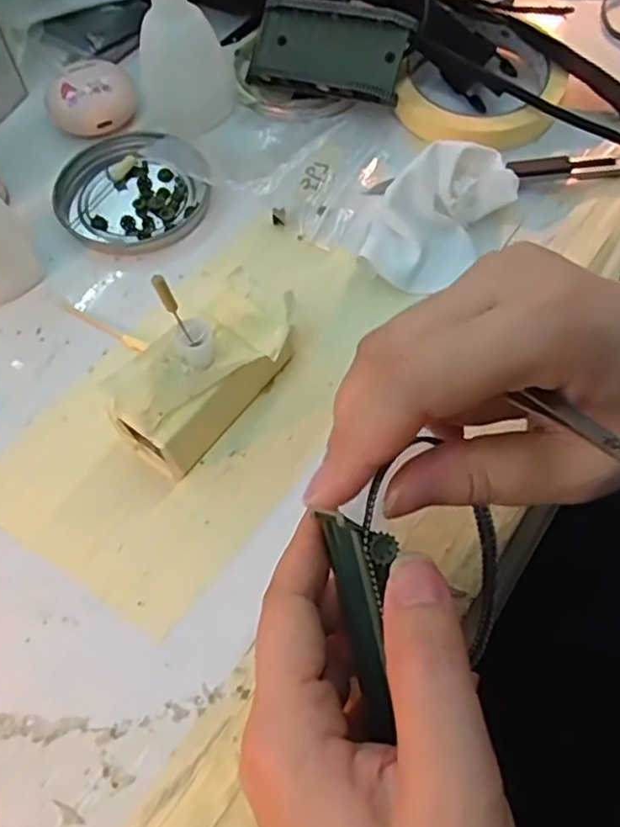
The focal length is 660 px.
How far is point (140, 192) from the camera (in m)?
0.344
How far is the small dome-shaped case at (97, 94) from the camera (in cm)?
37.0
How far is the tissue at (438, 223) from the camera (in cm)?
32.0
